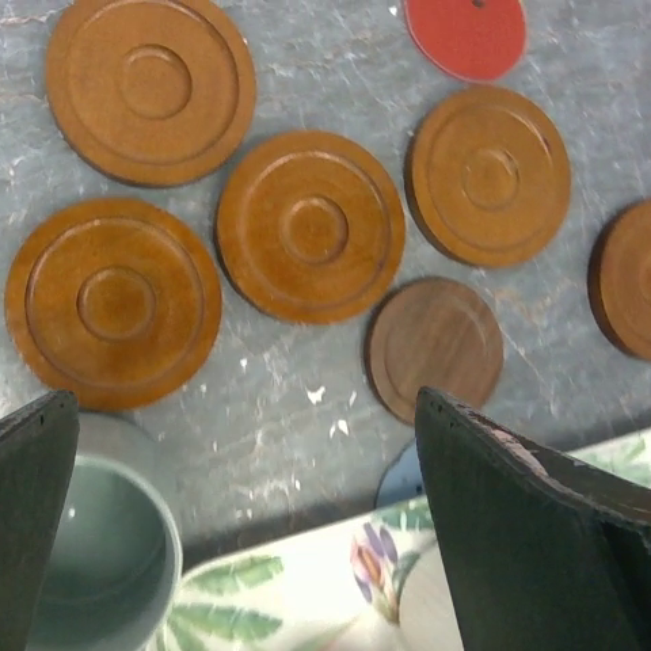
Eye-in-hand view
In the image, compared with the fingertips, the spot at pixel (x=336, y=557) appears lower.
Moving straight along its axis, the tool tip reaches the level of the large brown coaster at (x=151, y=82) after 21.6 centimetres.
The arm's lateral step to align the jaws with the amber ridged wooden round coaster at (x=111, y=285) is 6.9 centimetres left.
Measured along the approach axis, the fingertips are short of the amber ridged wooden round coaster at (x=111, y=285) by 13.1 centimetres.
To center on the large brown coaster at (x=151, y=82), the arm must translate left.
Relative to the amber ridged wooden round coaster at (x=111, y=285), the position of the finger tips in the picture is lower.
